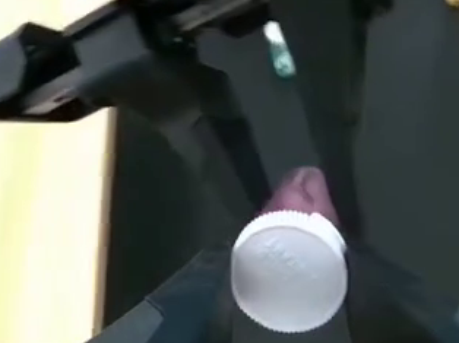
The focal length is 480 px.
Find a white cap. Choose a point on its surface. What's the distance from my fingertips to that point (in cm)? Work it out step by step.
Where the fingertips would meet: at (286, 270), depth ≈ 11.0 cm
White cap: at (290, 270), depth ≈ 10.2 cm
Ahead = object depth - fingertip depth = 10.2 - 11.0 = -0.8 cm
Right of the fingertips ≈ 0.0 cm
Down from the fingertips ≈ -0.1 cm
Distance = √(ahead² + right² + down²) = √((-0.8)² + 0.0² + (-0.1)²) = 0.8 cm
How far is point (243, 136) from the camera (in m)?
0.155
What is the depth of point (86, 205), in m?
0.308
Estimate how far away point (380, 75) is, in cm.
47.0
